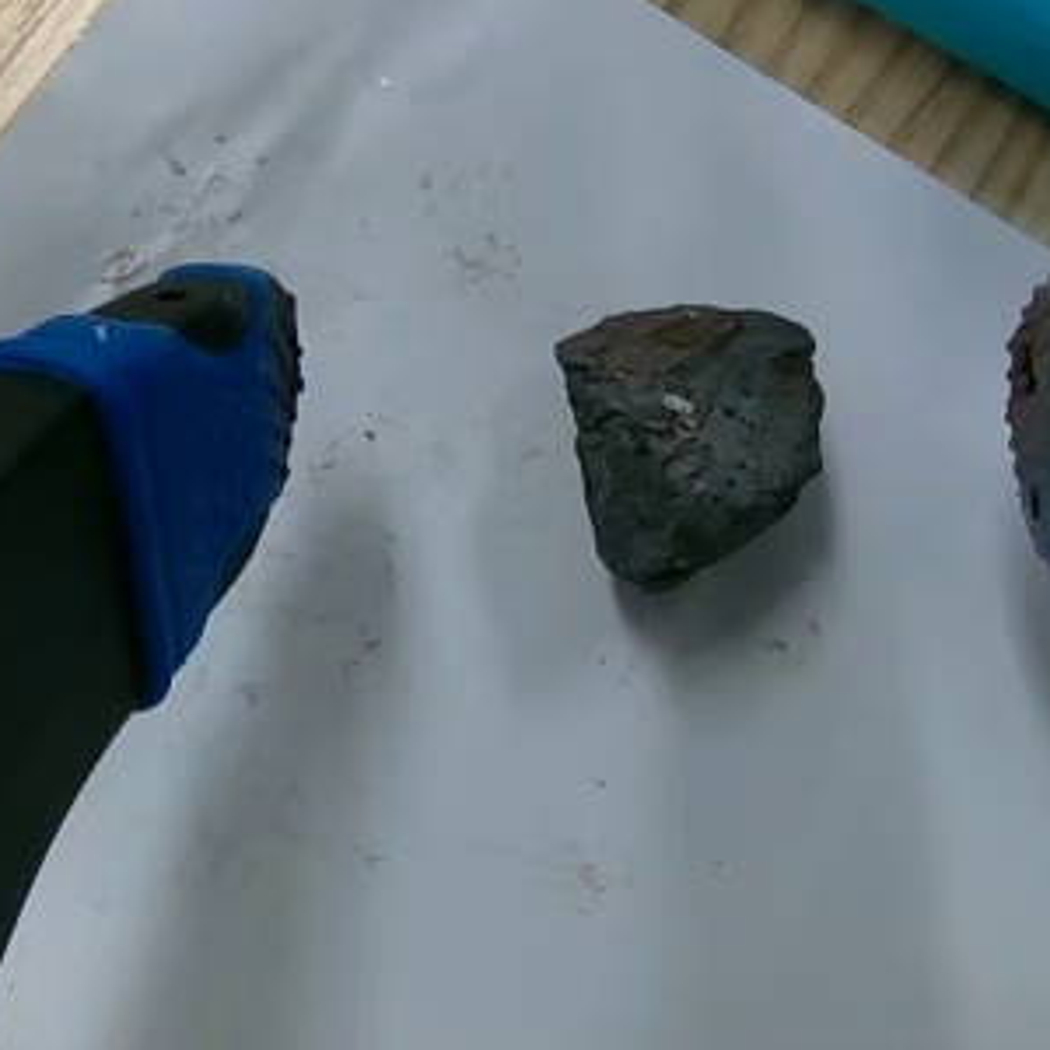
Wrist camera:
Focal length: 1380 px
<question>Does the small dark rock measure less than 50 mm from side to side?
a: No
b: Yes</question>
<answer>b</answer>
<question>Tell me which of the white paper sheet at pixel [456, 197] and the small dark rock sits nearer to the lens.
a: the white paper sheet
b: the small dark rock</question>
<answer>b</answer>
